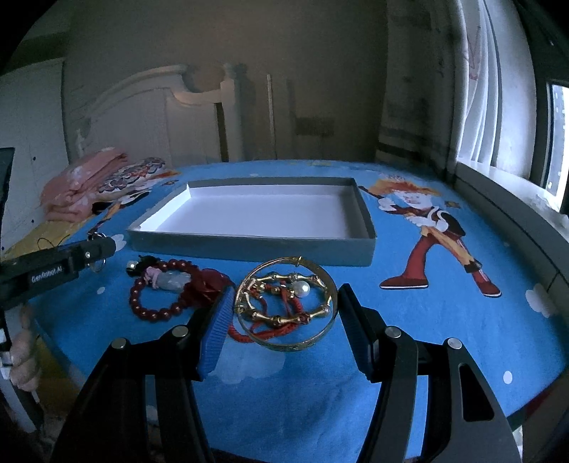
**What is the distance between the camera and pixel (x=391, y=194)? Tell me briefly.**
Roughly 14.2 inches.

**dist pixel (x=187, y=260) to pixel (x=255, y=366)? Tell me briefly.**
roughly 5.8 inches

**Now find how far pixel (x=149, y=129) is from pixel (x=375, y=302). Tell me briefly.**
Roughly 54.8 inches in a straight line.

